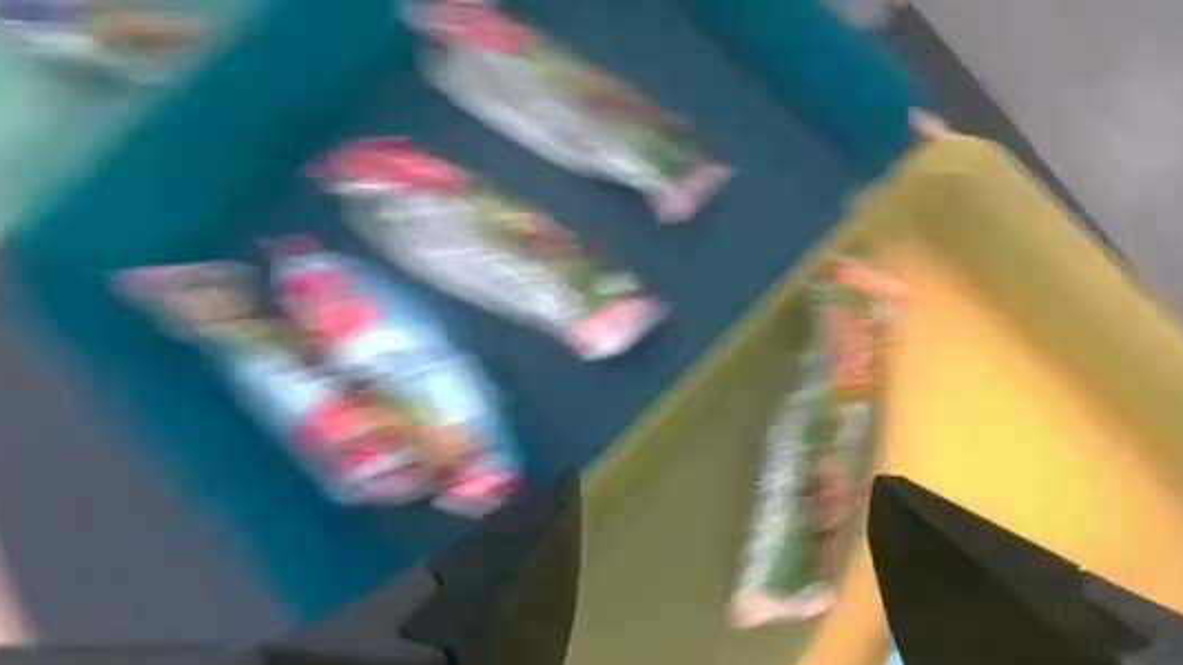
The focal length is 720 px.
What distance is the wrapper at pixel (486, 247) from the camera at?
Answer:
26.7 cm
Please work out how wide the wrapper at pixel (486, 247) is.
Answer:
4.4 cm
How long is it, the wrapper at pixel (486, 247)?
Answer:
15.3 cm
